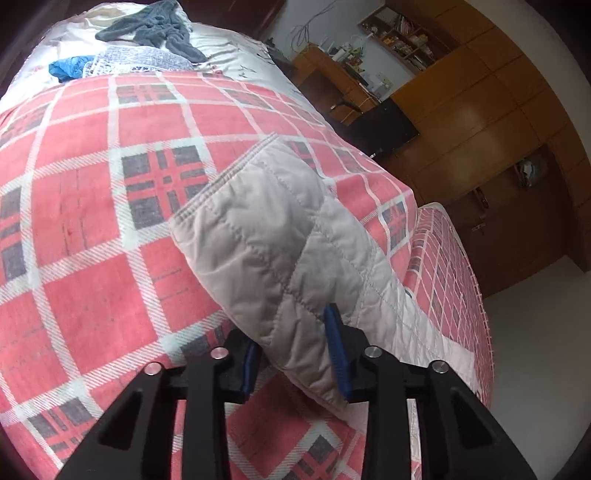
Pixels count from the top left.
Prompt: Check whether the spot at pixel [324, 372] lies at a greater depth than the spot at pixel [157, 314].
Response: Yes.

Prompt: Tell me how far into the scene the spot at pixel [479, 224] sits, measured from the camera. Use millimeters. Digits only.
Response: 1889

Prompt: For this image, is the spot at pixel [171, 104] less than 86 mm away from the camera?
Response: No.

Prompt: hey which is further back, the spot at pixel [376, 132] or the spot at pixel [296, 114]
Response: spot at pixel [376, 132]

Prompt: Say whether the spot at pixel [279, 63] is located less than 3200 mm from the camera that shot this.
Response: Yes.

